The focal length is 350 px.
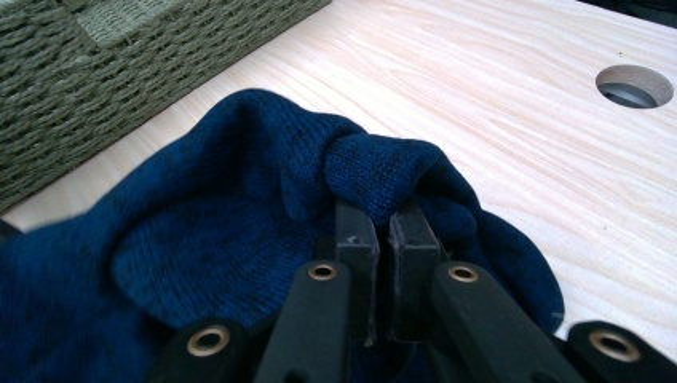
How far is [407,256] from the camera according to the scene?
7.6cm

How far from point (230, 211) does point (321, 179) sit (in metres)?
0.046

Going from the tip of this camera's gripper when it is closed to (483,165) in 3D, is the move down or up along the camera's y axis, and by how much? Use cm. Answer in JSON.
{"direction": "up", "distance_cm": 2.5}

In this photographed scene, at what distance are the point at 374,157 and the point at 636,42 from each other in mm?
327

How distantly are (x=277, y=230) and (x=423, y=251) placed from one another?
0.218ft

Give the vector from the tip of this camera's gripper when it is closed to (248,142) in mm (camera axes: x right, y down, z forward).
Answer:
(-43, -25, 19)

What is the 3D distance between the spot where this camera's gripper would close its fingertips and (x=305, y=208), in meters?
0.020

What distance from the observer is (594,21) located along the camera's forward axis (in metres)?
0.309

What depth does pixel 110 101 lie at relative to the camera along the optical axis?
29.0 cm

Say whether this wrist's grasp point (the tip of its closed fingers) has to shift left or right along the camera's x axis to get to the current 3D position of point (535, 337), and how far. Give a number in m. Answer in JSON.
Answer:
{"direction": "right", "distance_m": 0.021}

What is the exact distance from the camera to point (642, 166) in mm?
226

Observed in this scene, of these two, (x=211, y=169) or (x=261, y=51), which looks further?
(x=261, y=51)

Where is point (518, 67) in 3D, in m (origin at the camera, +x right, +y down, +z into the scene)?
(0.152, -0.104, 0.291)

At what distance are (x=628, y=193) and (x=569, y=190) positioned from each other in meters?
0.034

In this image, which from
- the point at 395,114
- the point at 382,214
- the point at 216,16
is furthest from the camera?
the point at 216,16

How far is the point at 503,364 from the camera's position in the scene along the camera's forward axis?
0.048 m

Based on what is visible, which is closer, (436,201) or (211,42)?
(436,201)

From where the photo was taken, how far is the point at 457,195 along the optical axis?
0.125 metres

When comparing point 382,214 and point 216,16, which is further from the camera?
point 216,16

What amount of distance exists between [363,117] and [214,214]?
0.595 feet

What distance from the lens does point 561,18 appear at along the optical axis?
0.318 meters

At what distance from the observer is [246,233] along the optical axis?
0.419 ft

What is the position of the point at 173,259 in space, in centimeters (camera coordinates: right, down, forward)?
(-5.4, 2.2, 11.4)

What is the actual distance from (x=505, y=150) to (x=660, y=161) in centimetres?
9.5

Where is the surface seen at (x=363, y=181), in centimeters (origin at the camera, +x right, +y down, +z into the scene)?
(0.7, -0.3, 9.5)

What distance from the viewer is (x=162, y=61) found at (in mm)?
303

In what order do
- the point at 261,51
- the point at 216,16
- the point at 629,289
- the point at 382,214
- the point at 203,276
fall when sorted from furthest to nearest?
1. the point at 261,51
2. the point at 216,16
3. the point at 629,289
4. the point at 203,276
5. the point at 382,214
